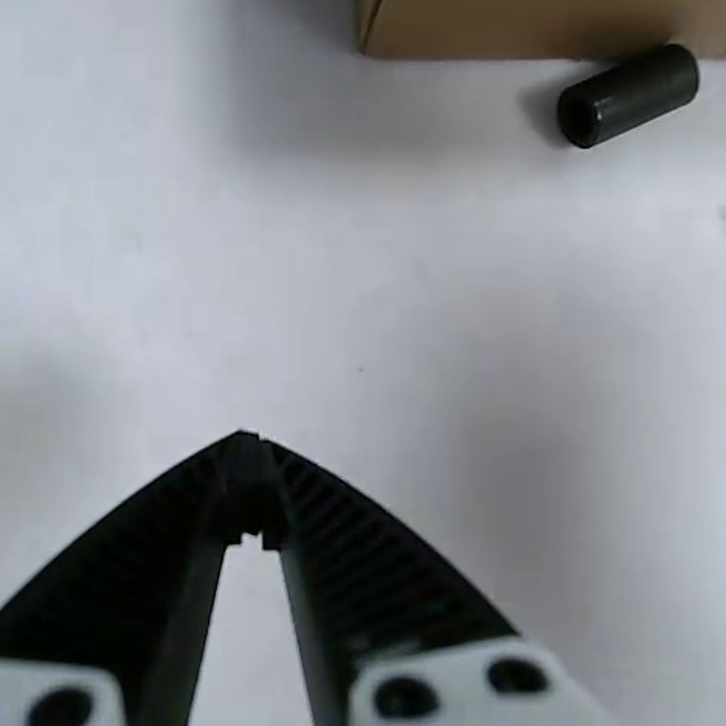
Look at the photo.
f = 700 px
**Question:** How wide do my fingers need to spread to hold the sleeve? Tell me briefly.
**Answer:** Just about 0.018 meters.

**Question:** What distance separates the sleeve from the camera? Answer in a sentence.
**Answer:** Its depth is about 0.191 meters.

